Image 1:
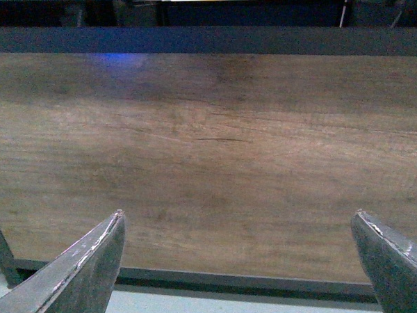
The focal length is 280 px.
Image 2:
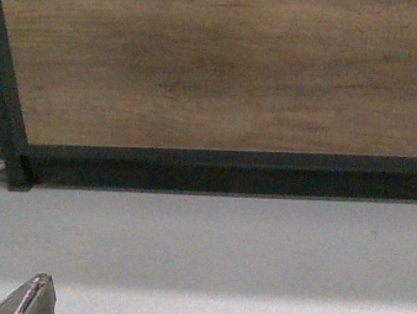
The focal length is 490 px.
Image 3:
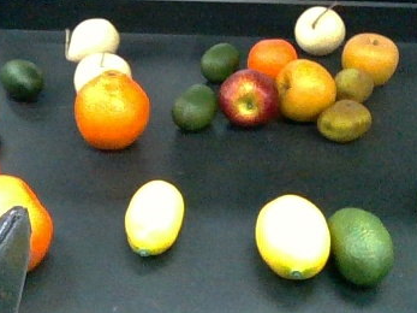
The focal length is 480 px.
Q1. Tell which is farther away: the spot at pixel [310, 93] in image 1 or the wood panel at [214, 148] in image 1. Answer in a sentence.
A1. Comparing the spot at pixel [310, 93] in image 1 with the wood panel at [214, 148] in image 1, the object at greater depth is the wood panel at [214, 148] in image 1.

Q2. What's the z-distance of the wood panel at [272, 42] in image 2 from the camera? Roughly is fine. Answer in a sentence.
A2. The distance between the lens and the wood panel at [272, 42] in image 2 is 90 cm.

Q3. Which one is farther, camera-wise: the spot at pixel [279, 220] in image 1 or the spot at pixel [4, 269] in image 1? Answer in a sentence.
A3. Comparing the spot at pixel [279, 220] in image 1 with the spot at pixel [4, 269] in image 1, the object at greater depth is the spot at pixel [4, 269] in image 1.

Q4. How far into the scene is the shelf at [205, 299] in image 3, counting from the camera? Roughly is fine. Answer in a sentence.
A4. The range from the camera to the shelf at [205, 299] in image 3 is 45 cm.

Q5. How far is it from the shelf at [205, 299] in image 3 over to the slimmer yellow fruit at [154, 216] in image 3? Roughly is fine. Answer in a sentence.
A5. As the crow flies, the shelf at [205, 299] in image 3 to the slimmer yellow fruit at [154, 216] in image 3 is 9 cm.

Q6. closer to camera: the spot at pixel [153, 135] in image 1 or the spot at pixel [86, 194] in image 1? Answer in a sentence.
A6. Between the spot at pixel [153, 135] in image 1 and the spot at pixel [86, 194] in image 1, the one more in the foreground is the spot at pixel [153, 135] in image 1.

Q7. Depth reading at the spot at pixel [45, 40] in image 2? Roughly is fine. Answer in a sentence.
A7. In camera coordinates, the spot at pixel [45, 40] in image 2 has a depth of 94 cm.

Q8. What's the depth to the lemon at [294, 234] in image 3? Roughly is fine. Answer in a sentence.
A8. From where the picture was taken, the lemon at [294, 234] in image 3 is about 45 cm away.

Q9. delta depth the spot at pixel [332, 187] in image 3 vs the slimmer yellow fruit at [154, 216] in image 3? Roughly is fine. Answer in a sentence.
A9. Seen from the camera, the spot at pixel [332, 187] in image 3 lies further off than the slimmer yellow fruit at [154, 216] in image 3 by about 12 cm.

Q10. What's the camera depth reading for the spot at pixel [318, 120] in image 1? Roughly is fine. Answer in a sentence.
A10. The estimated depth of the spot at pixel [318, 120] in image 1 from the camera is 39 cm.

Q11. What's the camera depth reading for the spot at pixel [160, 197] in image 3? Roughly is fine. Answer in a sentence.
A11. In camera coordinates, the spot at pixel [160, 197] in image 3 has a depth of 50 cm.

